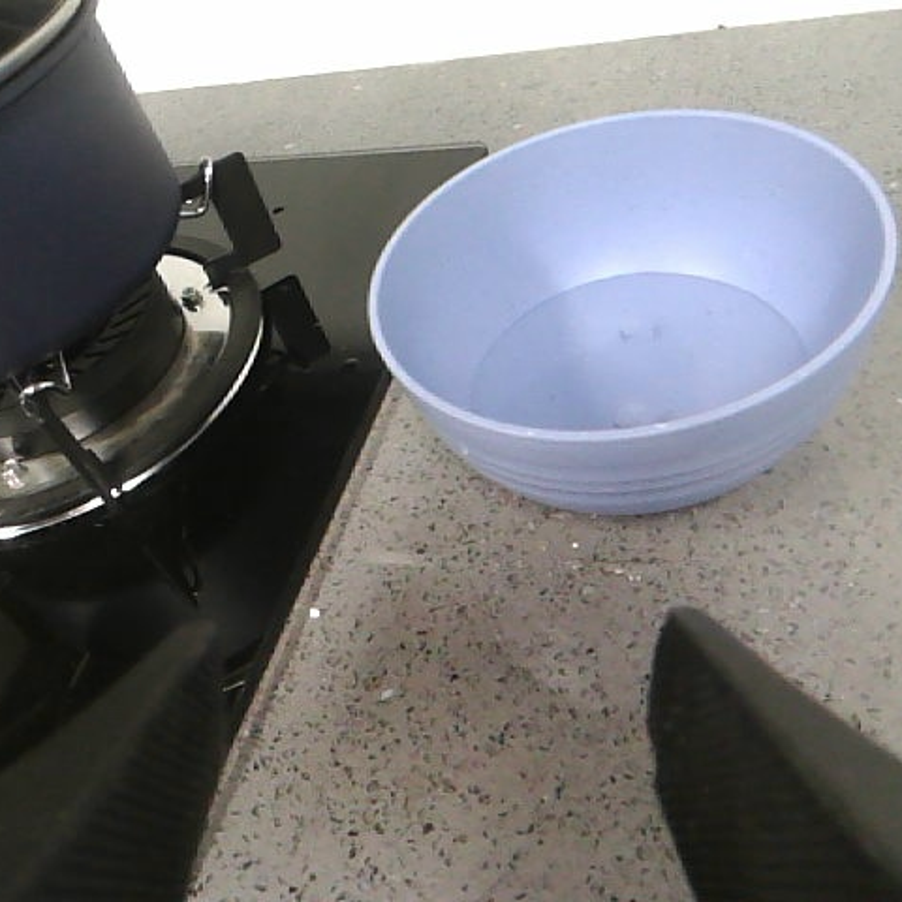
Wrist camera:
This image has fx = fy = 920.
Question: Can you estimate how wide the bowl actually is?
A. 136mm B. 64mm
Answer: A.

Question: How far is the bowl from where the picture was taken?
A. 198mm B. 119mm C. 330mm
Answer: C.

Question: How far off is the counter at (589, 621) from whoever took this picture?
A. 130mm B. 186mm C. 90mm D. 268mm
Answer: D.

